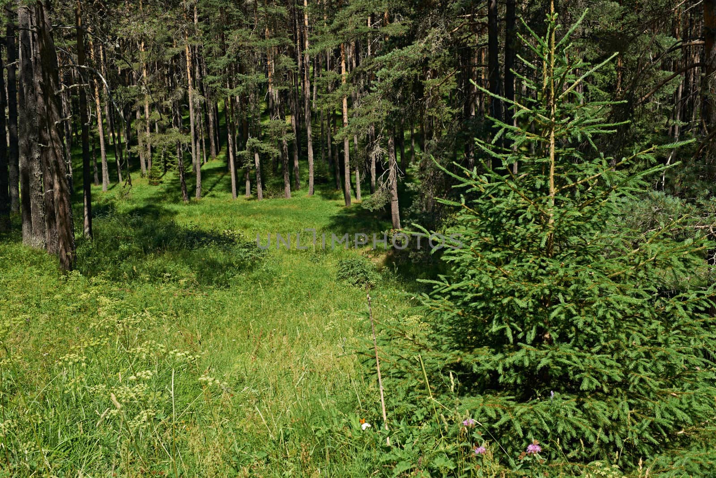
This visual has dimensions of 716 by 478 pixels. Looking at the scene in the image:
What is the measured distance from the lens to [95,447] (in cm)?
359

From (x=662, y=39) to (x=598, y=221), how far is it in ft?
30.4

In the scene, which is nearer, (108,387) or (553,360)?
(553,360)

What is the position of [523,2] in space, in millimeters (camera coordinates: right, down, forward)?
(5650, -8052, 14891)

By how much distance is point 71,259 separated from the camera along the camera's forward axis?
10.6 m

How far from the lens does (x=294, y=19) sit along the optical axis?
122 feet

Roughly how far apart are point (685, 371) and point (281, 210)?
25.5m

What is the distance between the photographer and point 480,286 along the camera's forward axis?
3447mm

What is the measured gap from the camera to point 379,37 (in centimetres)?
1942

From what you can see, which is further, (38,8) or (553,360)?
(38,8)

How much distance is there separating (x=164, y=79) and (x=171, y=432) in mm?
44656

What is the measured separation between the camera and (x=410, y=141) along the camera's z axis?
4200cm

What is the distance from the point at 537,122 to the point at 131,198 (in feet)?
108

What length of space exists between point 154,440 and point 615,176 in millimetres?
4250

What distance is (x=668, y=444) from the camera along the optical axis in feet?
10.9

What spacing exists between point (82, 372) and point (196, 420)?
1.61 m

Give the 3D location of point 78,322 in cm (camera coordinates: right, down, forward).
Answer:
(-469, 140, 734)

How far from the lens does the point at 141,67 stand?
33.8 meters

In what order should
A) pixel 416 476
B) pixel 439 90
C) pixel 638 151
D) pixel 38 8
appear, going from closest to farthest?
pixel 416 476
pixel 638 151
pixel 38 8
pixel 439 90

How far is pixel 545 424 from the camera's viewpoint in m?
2.82

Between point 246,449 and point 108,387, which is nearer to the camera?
point 246,449

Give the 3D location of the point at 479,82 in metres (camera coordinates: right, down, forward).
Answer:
(7.34, -9.43, 26.31)

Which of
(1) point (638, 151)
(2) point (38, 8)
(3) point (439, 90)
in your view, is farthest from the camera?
(3) point (439, 90)
